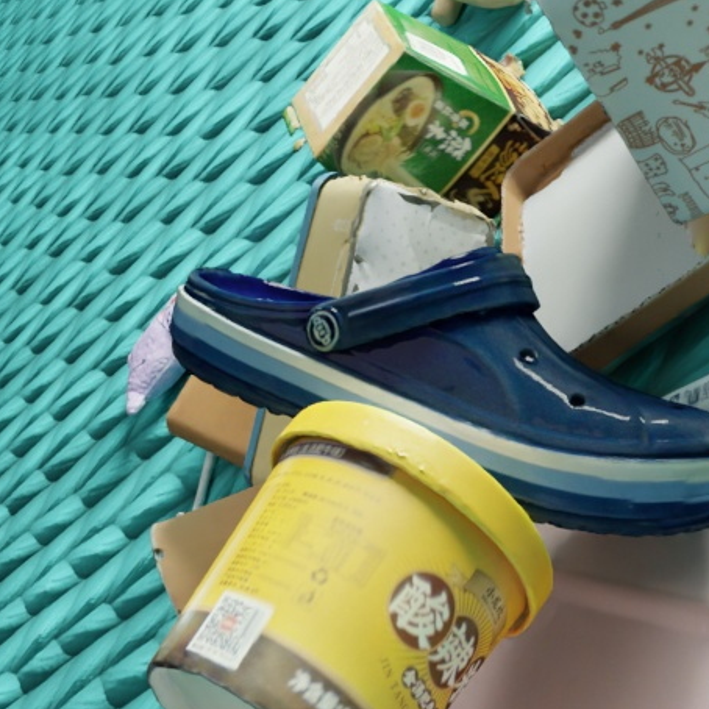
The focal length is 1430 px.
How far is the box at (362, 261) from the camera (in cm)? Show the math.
Edge pixels: (489, 218), (243, 468)
Actual size ≈ 17.4 cm
Size in pixels = √((489 - 243)² + (468 - 218)²) = 351 px
Distance from the camera = focal length · actual size / size in pixels = 1430 · 17.4 / 351 = 70.9 cm
